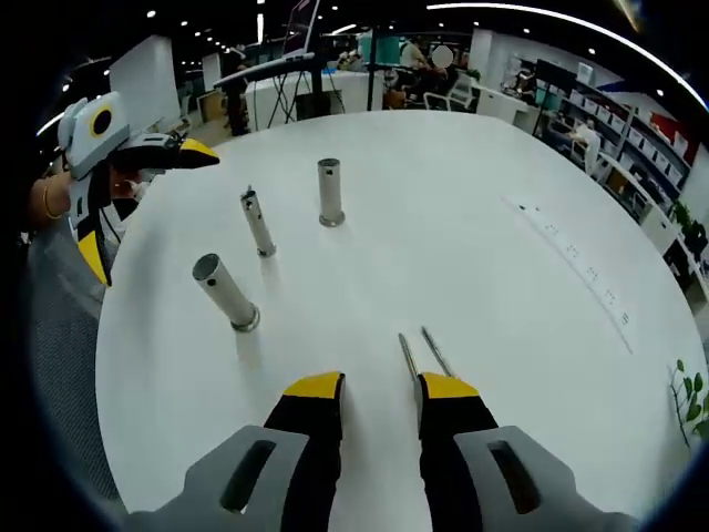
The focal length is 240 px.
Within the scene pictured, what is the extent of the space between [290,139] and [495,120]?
76.0 centimetres

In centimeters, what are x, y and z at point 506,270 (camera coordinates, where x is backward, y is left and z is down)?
(-20.0, -13.3, 0.0)

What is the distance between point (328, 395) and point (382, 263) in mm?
130

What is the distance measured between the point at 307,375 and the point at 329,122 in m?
0.514

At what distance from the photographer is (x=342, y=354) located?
0.149 meters

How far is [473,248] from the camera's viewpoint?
21.5 cm

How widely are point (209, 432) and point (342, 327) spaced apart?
129 millimetres

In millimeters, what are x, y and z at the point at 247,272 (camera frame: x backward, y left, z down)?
(-187, 108, 1)

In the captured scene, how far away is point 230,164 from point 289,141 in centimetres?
12.0

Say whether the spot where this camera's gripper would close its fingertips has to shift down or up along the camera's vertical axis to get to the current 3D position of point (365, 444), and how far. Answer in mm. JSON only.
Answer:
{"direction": "down", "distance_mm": 43}

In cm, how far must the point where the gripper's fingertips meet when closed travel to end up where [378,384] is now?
1.6

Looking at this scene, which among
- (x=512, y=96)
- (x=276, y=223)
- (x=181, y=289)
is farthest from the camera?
(x=512, y=96)

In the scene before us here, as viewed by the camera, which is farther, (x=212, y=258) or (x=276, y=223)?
(x=276, y=223)

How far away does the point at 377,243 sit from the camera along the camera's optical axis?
213 millimetres

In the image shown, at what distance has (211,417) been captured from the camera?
0.359 feet

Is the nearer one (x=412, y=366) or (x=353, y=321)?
(x=412, y=366)

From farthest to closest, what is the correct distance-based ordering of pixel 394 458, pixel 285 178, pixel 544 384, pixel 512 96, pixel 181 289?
pixel 512 96 > pixel 285 178 > pixel 181 289 > pixel 544 384 > pixel 394 458

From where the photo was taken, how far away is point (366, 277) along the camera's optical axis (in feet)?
0.619

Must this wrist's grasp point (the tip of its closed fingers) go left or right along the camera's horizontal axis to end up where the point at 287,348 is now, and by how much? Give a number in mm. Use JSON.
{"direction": "left", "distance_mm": 61}

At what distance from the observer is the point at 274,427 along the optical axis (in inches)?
2.47

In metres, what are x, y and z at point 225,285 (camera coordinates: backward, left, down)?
(-0.119, 0.085, 0.009)

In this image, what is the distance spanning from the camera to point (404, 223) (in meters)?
0.233

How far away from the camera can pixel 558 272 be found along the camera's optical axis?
202mm

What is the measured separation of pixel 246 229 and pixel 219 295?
0.125 meters

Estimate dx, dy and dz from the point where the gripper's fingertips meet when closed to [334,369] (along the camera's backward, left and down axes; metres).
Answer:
(-0.017, 0.027, 0.003)

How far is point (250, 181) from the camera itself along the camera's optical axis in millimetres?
284

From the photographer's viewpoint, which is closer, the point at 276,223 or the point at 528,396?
the point at 528,396
